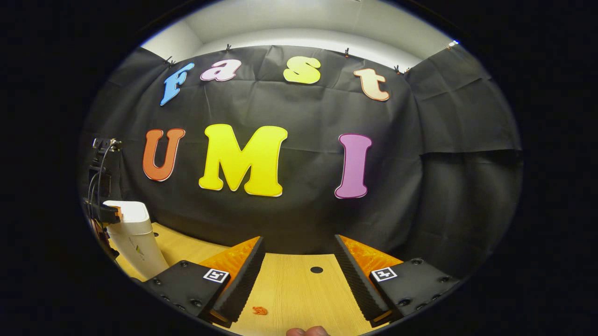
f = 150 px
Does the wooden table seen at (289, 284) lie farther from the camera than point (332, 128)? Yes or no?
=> No
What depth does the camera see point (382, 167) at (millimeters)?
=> 587 millimeters
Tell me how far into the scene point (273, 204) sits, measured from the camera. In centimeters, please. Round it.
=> 54 centimeters
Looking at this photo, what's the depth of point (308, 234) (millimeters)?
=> 581 millimeters
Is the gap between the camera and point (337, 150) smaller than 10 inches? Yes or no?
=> No
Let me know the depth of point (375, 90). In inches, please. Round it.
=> 25 inches
